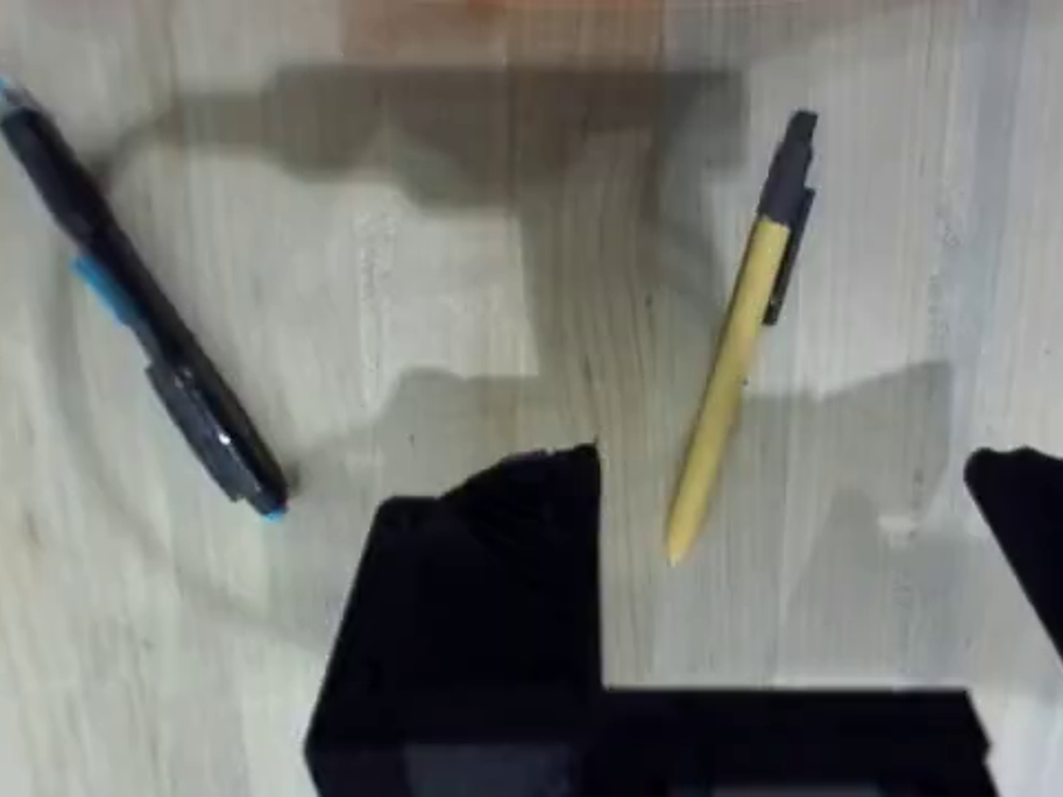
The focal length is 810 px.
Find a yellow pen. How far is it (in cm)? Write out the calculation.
Location: (738, 344)
Edge pixels: (677, 560), (813, 113)
Apparent size = sqrt((813 - 677)^2 + (560 - 113)^2) = 467 px
Actual size: about 14.8 cm
Distance = focal length * actual size / apparent size = 810 * 14.8 / 467 = 25.7 cm
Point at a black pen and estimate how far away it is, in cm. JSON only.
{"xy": [133, 299], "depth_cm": 22.8}
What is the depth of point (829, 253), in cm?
25.7
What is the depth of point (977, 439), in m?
0.28
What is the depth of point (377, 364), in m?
0.25
